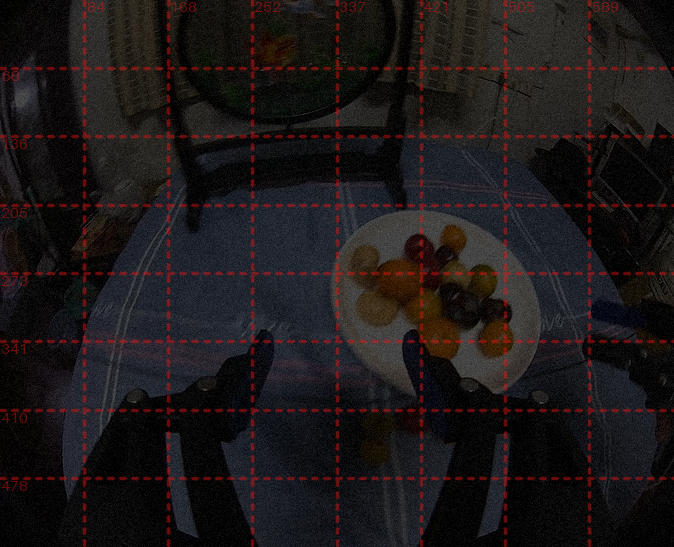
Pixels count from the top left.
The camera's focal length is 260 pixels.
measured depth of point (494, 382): 7.9 inches
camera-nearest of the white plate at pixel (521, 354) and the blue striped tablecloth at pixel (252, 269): The white plate
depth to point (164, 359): 8.7 inches
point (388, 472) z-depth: 6.8 inches
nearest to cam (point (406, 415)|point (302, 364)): Point (406, 415)
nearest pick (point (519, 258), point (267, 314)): Point (267, 314)
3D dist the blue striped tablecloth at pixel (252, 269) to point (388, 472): 10.7 inches
